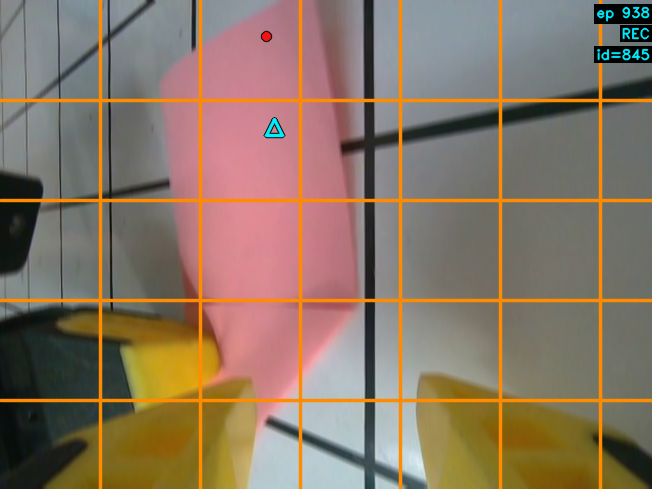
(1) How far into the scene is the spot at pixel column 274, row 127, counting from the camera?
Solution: It's about 5.9 in away.
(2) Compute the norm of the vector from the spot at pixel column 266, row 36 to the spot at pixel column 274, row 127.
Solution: About 1.4 in apart.
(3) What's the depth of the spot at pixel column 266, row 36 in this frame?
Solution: It's roughly 6.0 in from the lens.
